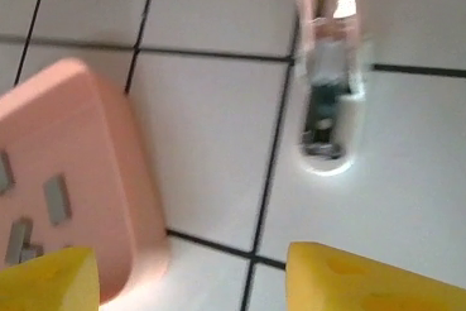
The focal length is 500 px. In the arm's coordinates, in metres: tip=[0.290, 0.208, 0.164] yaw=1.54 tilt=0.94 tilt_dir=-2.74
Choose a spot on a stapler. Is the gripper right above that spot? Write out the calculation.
Stapler: at (325, 52)
Spot straight below the gripper: (361, 272)
Offset right in the picture ≈ 0.003 m
Offset up in the picture ≈ 0.094 m
Picture right, in the arm's axes = (cos(yaw), sin(yaw)) = (cos(1.54), sin(1.54)) = (0.031, 1.000)
Picture up, in the arm's axes = (-sin(yaw), cos(yaw)) = (-1.000, 0.031)
Move = offset right × picture right + offset up × picture up = 0.003 × (0.031, 1.000) + 0.094 × (-1.000, 0.031) = (-0.094, 0.006) m
Goal = tip + move = (0.290, 0.208) + (-0.094, 0.006) = (0.196, 0.214) m
Length of the move = √((-0.094)² + 0.006²) = 0.094 m
Lined up (within 0.02 m)? 0.094 ≥ 0.02, so no
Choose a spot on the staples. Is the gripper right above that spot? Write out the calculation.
Staples: at (22, 220)
Spot straight below the gripper: (361, 272)
Offset right in the picture ≈ -0.204 m
Offset up in the picture ≈ 0.035 m
Picture right, in the arm's axes = (cos(yaw), sin(yaw)) = (cos(1.54), sin(1.54)) = (0.031, 1.000)
Picture up, in the arm's axes = (-sin(yaw), cos(yaw)) = (-1.000, 0.031)
Move = offset right × picture right + offset up × picture up = -0.204 × (0.031, 1.000) + 0.035 × (-1.000, 0.031) = (-0.041, -0.203) m
Goal = tip + move = (0.290, 0.208) + (-0.041, -0.203) = (0.249, 0.005) m
Length of the move = √((-0.041)² + (-0.203)²) = 0.207 m
Lined up (within 0.02 m)? 0.207 ≥ 0.02, so no
